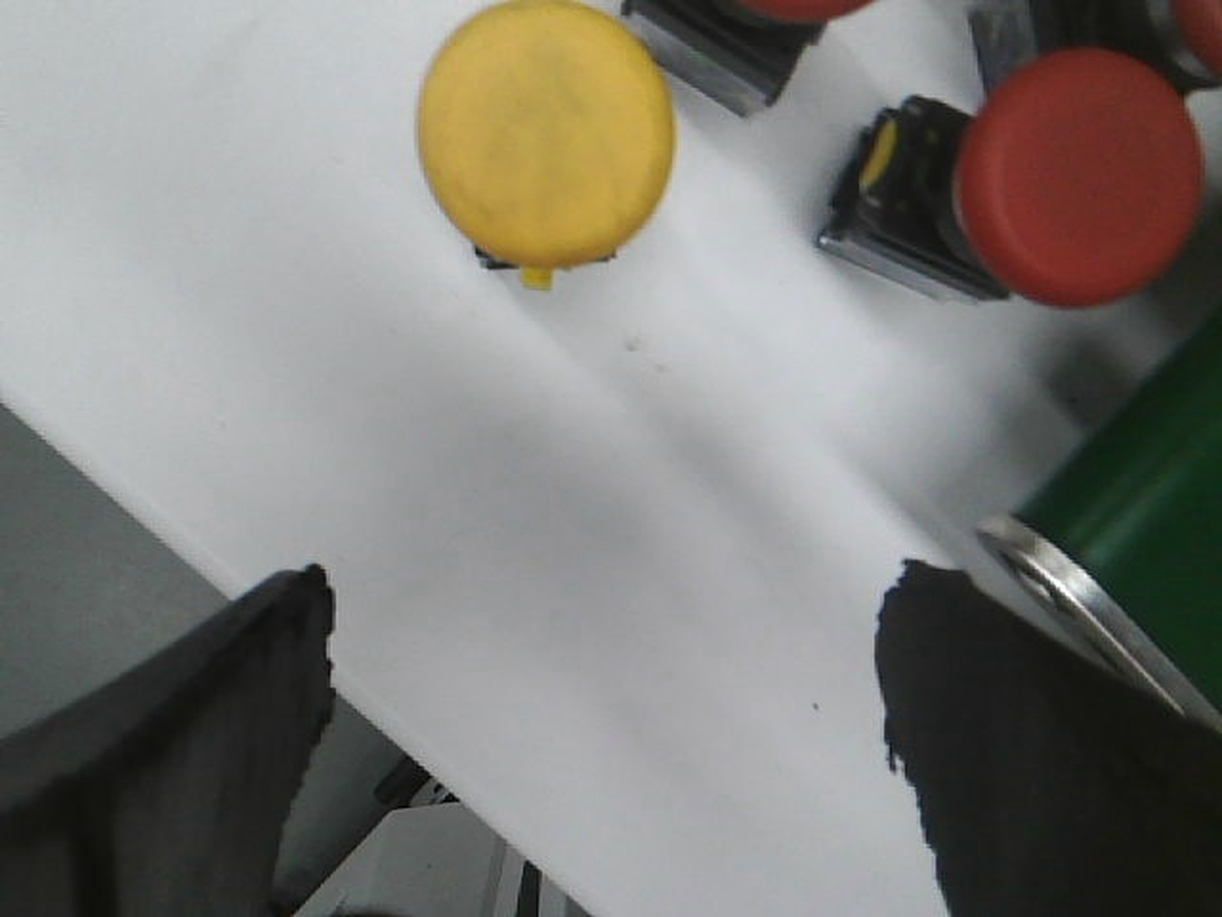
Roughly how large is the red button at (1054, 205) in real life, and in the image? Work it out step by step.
True size ≈ 3.7 cm
Opposite edges: (991, 269), (1171, 90)
Size in the image = √((1171 − 991)² + (269 − 90)²) = 254 px
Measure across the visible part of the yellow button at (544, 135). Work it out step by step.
True size ≈ 3.8 cm
Opposite edges: (419, 135), (673, 135)
Size in the image = 673 − 419 = 254 px
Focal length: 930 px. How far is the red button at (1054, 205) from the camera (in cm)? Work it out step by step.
Depth = focal length × true size / size in the image = 930 × 3.7 / 254 = 13.5 cm
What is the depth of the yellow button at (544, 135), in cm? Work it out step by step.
Depth = focal length × true size / size in the image = 930 × 3.8 / 254 = 13.9 cm
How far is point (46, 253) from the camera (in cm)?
20.4
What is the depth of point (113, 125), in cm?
20.2
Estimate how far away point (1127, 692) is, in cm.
8.3
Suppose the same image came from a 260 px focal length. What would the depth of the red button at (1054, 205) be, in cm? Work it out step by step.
Depth = focal length × true size / size in the image = 260 × 3.7 / 254 = 3.8 cm
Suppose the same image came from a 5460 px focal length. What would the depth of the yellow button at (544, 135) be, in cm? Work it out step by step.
Depth = focal length × true size / size in the image = 5460 × 3.8 / 254 = 81.7 cm
